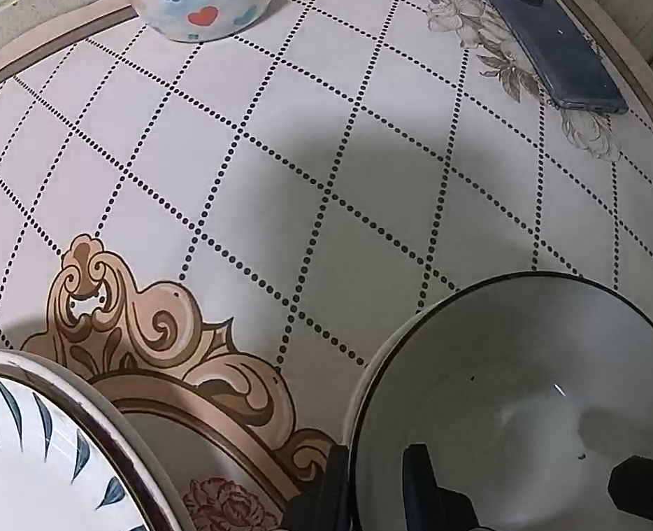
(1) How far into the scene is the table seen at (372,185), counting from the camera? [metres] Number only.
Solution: 0.226
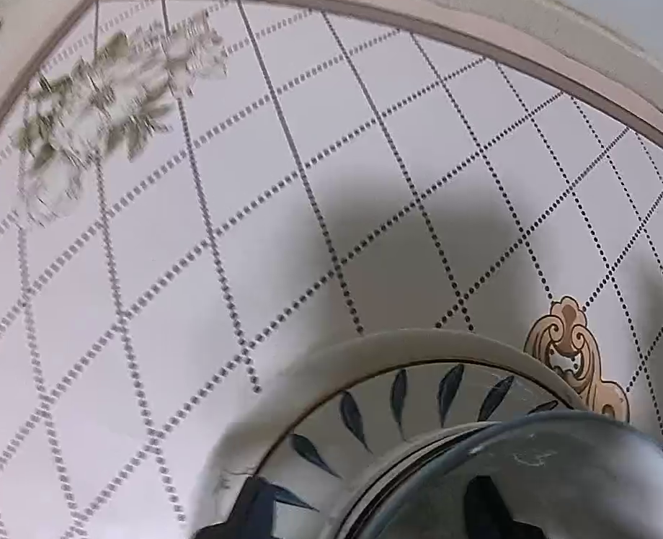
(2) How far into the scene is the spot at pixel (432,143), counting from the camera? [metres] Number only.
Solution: 0.268
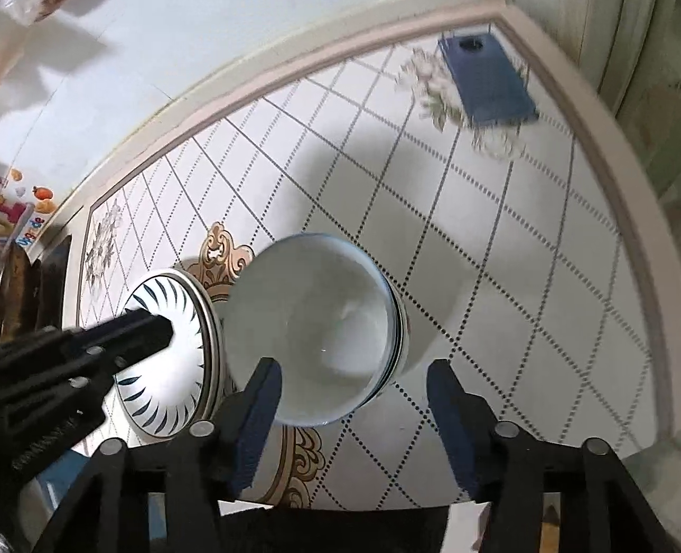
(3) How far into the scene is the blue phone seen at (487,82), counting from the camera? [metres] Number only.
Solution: 0.272
